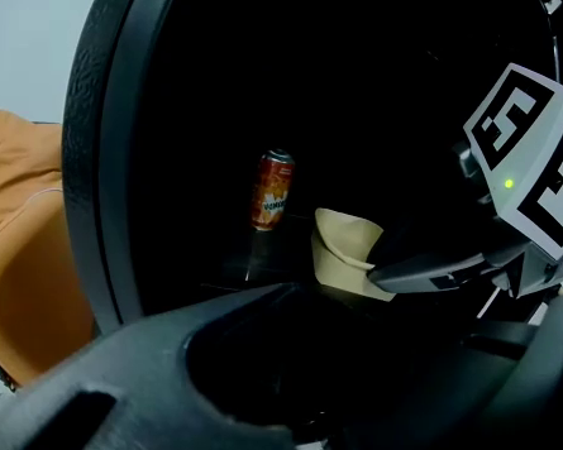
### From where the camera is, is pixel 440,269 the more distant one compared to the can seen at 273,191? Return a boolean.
false

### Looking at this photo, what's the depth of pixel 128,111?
Maybe 4 cm.

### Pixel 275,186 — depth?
Estimated at 26 cm.

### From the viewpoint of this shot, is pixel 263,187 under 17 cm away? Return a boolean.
false

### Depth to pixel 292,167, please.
Approximately 26 cm.

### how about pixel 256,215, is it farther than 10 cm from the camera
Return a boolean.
true

